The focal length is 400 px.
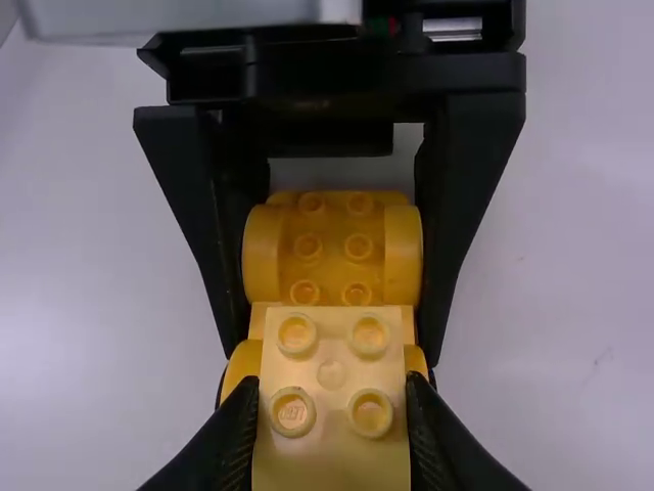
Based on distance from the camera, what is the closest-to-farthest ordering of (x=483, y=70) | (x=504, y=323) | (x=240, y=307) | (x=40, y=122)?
(x=483, y=70) < (x=240, y=307) < (x=504, y=323) < (x=40, y=122)

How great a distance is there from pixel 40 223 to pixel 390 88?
0.534 feet

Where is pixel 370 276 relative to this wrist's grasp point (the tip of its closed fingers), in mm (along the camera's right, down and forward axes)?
(10, -28, 11)

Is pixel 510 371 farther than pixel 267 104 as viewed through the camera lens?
Yes

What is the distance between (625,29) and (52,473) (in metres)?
0.301

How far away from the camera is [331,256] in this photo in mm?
107

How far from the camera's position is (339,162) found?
0.173 m

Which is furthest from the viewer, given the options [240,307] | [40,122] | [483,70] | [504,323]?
[40,122]

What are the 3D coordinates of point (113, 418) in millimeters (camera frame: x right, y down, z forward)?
(-73, 58, 136)

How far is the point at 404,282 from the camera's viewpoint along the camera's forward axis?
104 millimetres

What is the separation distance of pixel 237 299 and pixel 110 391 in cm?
6.6

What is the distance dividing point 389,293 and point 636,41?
0.619ft

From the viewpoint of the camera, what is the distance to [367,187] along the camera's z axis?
0.546ft

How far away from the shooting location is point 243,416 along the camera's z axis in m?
0.078

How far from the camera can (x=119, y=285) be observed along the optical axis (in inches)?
6.17

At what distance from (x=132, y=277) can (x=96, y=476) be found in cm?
6.9

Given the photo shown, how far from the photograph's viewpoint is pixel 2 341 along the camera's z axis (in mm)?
151

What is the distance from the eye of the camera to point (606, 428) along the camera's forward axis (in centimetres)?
12.2

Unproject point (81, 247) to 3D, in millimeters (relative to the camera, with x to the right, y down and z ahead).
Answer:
(-103, -1, 166)

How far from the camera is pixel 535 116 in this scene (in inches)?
6.87

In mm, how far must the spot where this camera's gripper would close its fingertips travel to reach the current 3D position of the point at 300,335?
16

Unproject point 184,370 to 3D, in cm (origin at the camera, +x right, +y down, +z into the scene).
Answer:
(-5.1, 4.2, 14.1)

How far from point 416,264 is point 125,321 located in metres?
0.112

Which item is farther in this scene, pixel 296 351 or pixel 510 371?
pixel 510 371

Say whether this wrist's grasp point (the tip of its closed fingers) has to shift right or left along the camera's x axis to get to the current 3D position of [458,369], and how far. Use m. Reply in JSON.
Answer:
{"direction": "right", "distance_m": 0.043}

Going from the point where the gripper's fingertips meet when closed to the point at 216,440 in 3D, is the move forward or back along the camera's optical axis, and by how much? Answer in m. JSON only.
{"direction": "back", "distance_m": 0.030}

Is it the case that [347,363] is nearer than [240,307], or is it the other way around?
[347,363]
